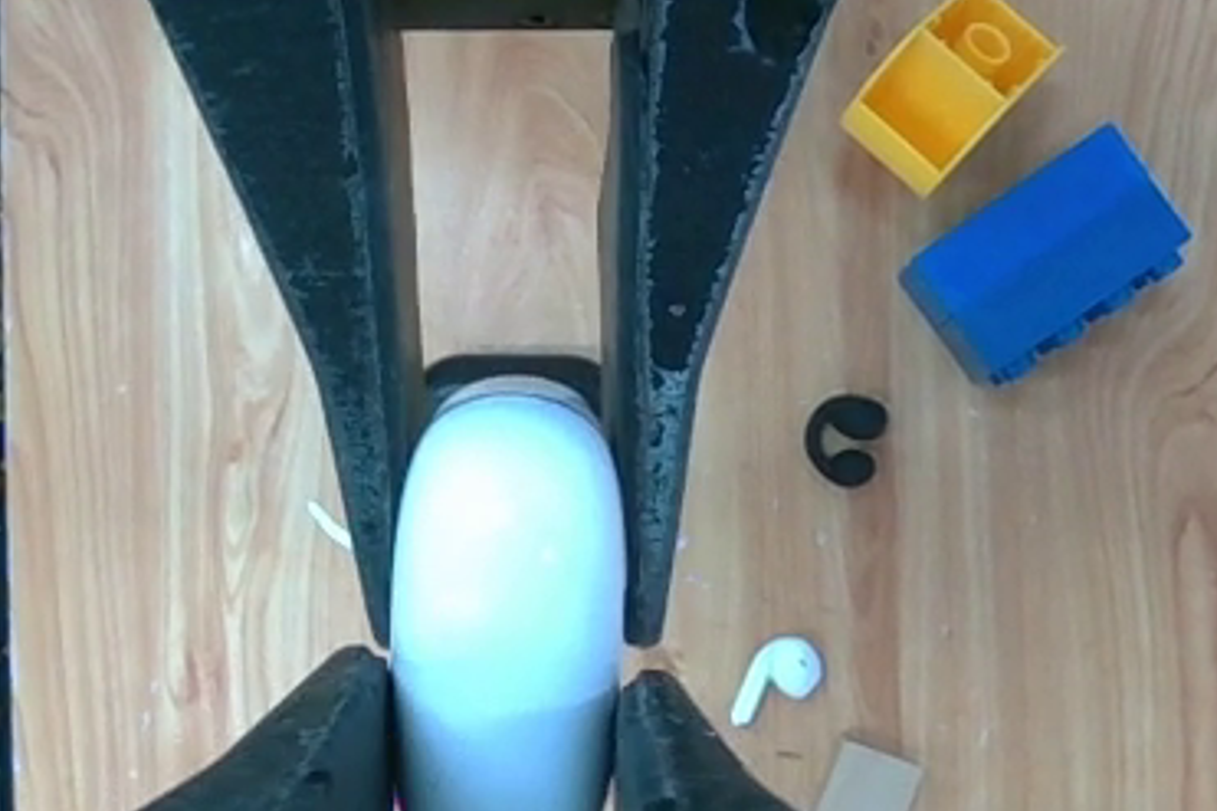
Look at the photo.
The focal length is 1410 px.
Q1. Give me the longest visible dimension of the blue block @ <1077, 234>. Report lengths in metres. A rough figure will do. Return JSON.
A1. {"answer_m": 0.07}

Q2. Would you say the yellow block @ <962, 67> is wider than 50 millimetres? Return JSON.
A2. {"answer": false}

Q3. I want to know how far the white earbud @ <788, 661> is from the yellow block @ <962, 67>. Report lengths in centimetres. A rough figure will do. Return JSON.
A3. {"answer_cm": 17}

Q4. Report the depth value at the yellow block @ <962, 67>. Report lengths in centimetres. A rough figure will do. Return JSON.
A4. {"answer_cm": 36}

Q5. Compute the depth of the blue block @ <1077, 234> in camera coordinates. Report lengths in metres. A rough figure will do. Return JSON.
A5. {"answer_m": 0.38}

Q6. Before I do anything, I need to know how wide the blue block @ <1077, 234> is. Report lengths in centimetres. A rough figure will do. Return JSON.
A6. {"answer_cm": 4}

